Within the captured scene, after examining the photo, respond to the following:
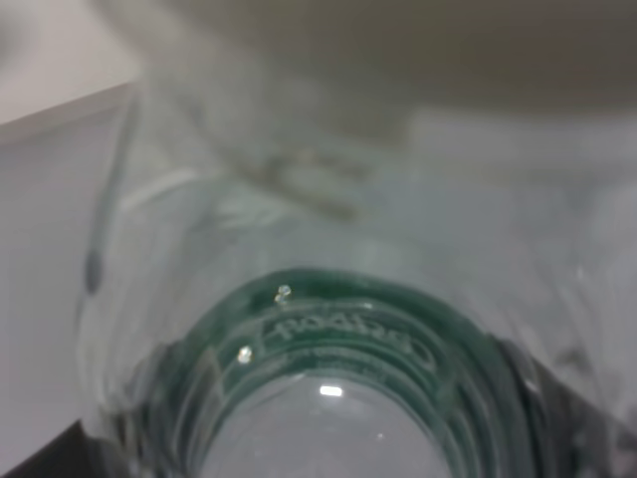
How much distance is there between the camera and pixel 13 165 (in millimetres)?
343

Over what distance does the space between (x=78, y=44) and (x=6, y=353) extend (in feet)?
0.620

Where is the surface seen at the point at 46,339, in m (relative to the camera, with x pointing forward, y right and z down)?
(0.369, -0.165, 0.060)

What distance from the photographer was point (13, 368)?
360 mm

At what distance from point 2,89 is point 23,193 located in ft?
0.280

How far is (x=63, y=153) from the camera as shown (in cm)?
35.5

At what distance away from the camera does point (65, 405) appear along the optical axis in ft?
1.175

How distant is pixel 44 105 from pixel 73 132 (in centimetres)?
3.1

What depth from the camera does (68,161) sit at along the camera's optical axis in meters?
0.361

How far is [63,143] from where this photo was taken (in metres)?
0.350

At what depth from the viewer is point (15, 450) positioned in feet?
1.130

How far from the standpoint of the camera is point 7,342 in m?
0.364

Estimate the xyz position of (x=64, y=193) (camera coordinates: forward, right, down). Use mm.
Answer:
(374, -157, -28)

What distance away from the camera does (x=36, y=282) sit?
1.241 feet

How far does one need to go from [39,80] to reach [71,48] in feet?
0.083

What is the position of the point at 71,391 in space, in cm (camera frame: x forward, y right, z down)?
(36.1, -14.7, 9.0)
